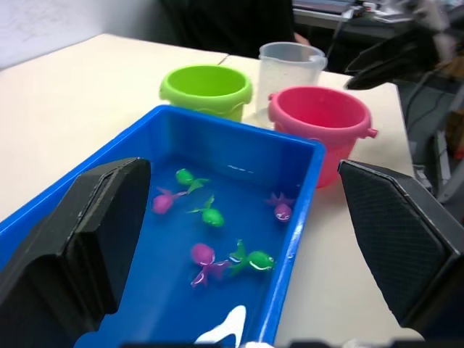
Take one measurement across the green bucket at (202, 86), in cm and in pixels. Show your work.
Physical size ≈ 11.5 cm
Edges: (165, 77), (250, 99)
Apparent size = √((250 − 165)² + (99 − 77)²) = 88 px
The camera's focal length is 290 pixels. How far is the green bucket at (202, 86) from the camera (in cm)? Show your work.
Depth = focal length × physical size ÷ apparent size = 290 × 11.5 ÷ 88 = 37.9 cm
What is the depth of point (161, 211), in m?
0.289
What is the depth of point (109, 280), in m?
0.066
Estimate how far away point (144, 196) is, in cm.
9.3
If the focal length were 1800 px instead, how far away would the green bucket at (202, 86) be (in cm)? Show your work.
Depth = focal length × physical size ÷ apparent size = 1800 × 11.5 ÷ 88 = 235.2 cm
